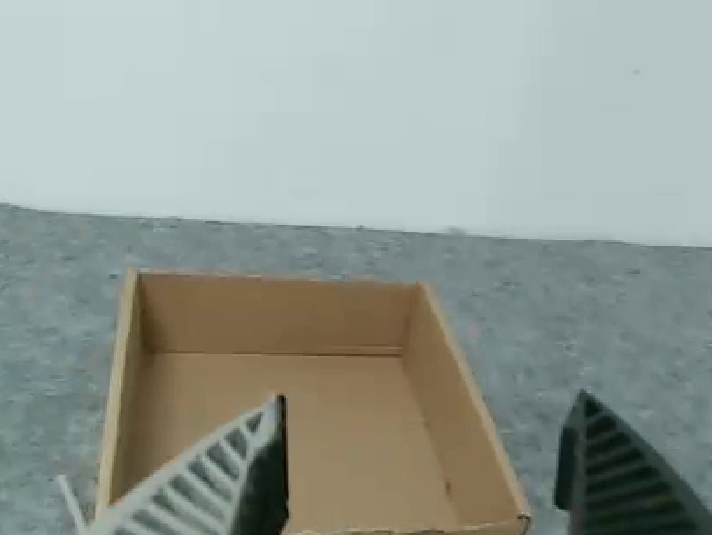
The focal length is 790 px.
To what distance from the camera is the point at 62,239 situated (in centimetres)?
49.0

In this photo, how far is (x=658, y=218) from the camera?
607 millimetres

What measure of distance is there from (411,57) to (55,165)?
9.20 inches

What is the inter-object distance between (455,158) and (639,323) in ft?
0.542

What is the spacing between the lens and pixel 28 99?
47.6 cm

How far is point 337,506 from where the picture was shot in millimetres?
346

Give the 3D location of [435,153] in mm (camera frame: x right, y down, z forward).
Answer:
(55, -78, 543)

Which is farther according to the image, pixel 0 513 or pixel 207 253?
pixel 207 253

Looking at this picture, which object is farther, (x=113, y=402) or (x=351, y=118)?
(x=351, y=118)

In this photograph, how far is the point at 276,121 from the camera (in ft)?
1.675

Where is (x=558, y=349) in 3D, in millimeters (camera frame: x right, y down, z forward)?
(123, 50, 476)

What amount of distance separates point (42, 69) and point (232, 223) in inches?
5.84

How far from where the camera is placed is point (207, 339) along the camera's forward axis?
41.2 cm

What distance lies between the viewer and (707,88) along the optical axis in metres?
0.551

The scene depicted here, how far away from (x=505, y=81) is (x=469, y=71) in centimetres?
2.7

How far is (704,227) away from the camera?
0.620m

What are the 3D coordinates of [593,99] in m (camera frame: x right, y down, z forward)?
(0.162, -0.115, 0.540)

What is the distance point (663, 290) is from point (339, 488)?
314 mm

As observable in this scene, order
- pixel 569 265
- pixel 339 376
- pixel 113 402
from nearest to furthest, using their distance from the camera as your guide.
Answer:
pixel 113 402 < pixel 339 376 < pixel 569 265

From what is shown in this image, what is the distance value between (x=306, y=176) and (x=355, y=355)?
154 millimetres

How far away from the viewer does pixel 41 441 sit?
1.162ft

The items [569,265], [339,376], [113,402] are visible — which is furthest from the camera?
[569,265]
